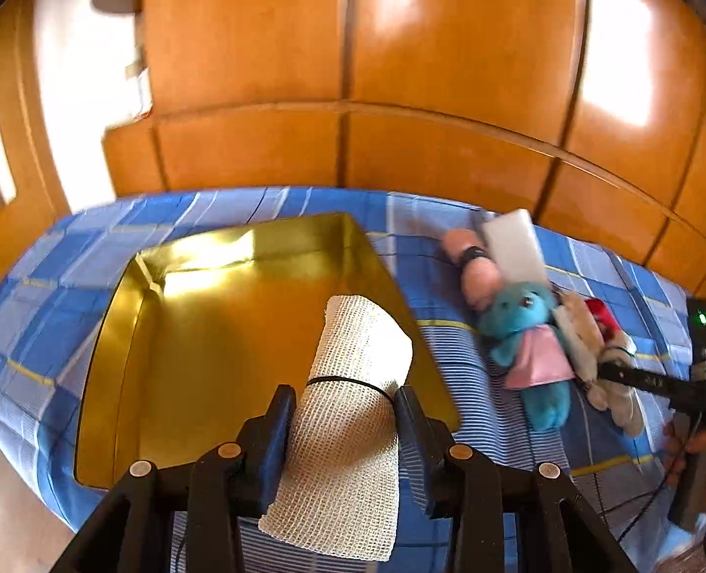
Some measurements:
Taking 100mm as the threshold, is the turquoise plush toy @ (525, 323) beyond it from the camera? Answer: Yes
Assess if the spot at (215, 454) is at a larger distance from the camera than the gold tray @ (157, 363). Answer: No
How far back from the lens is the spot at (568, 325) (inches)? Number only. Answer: 9.2
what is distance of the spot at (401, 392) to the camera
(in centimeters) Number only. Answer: 10.8
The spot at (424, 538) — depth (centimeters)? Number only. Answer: 14.5
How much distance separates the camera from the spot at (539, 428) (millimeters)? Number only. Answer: 199
